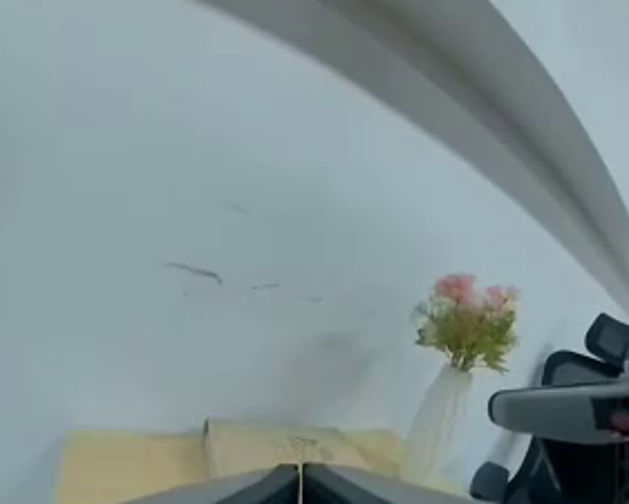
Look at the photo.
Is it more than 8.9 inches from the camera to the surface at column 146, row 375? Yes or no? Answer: yes
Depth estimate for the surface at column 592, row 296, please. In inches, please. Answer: 44.9 inches
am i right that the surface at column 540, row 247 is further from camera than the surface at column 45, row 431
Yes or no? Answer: yes
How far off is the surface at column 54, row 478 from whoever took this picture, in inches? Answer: 13.7 inches
